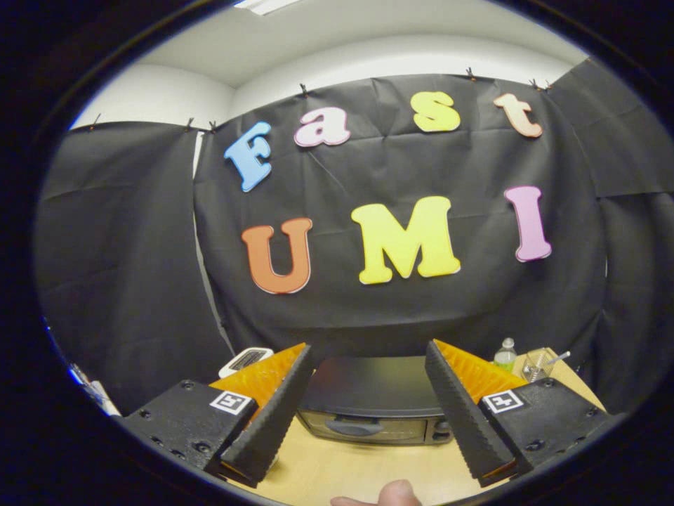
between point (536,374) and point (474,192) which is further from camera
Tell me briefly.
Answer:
point (474,192)
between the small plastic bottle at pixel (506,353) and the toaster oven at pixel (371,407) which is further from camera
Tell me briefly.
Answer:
the small plastic bottle
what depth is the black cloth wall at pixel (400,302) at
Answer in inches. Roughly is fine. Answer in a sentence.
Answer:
Its depth is about 29 inches.
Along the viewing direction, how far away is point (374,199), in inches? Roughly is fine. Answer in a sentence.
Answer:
That's 31 inches.
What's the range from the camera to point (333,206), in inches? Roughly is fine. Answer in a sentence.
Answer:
Its depth is about 32 inches.
